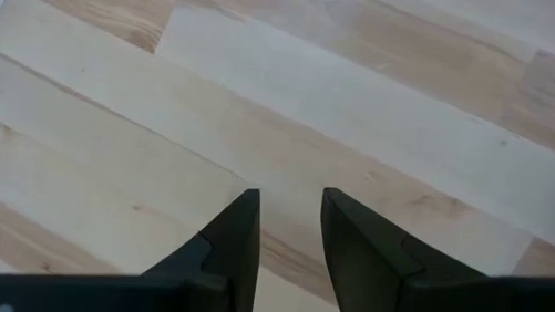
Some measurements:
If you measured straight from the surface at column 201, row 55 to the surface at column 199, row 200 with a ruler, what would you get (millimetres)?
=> 89 millimeters
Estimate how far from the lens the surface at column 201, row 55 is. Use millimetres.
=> 215 millimeters
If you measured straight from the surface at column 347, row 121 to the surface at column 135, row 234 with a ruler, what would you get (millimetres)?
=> 151 millimeters
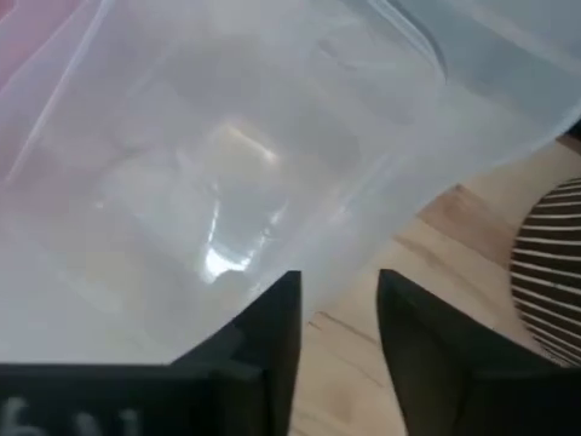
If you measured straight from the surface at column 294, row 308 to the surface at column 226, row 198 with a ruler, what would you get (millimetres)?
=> 160 millimeters
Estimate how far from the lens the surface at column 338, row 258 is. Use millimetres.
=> 238 millimeters
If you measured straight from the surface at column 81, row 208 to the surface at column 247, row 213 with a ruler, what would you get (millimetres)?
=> 99 millimeters
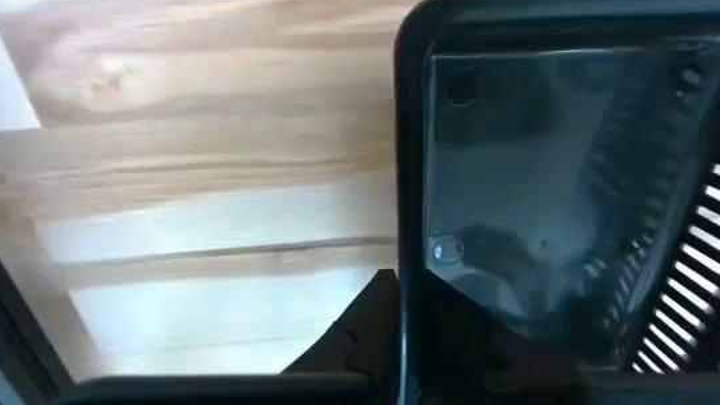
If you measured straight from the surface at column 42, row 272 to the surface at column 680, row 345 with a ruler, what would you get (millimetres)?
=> 238 millimeters
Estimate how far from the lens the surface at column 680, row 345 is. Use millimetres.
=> 153 millimeters
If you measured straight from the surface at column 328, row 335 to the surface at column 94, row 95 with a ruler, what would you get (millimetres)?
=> 111 millimeters
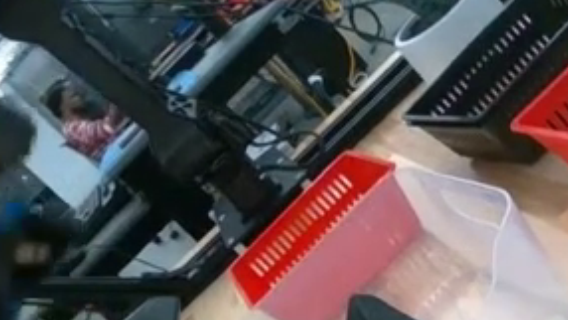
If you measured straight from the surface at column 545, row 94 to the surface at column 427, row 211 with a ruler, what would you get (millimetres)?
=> 107 millimeters
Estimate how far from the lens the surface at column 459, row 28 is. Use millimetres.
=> 650 millimeters
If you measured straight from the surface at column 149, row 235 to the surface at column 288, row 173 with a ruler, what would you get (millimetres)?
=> 583 millimeters
